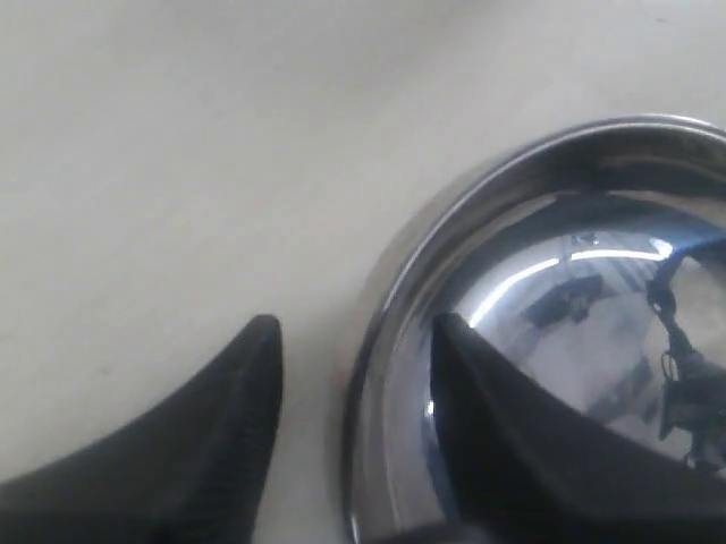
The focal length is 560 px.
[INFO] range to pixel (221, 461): 3 in
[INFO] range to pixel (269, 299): 6 in
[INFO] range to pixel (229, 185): 6 in
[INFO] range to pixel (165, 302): 6 in
